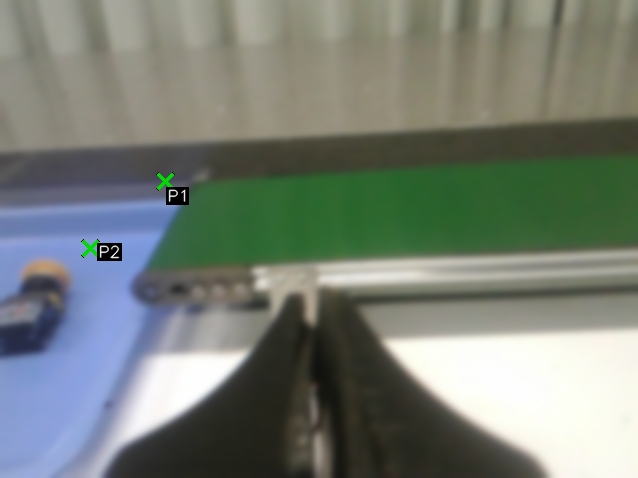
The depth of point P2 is 50.7cm.
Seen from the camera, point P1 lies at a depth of 51.8cm.
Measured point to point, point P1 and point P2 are 10.2cm apart.
